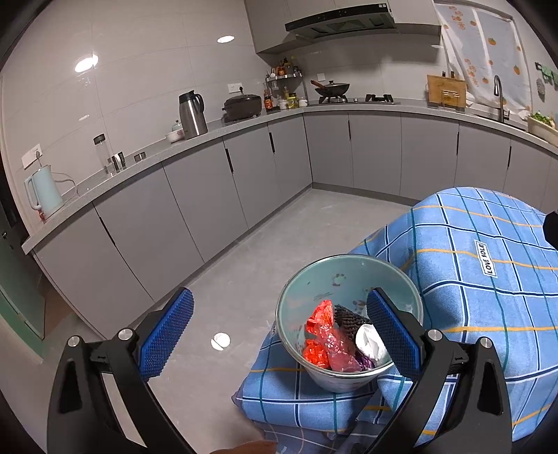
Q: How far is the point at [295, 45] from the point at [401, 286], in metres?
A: They're about 2.353 m apart.
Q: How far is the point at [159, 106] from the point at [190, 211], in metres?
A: They're about 0.924 m apart.
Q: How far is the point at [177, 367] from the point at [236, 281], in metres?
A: They're about 0.598 m apart.
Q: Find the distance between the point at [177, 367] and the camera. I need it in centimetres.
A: It's roughly 76.3 cm from the lens.
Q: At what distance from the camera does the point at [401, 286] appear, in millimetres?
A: I'd say 303 mm.
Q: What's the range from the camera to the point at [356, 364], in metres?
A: Its depth is about 0.245 m.
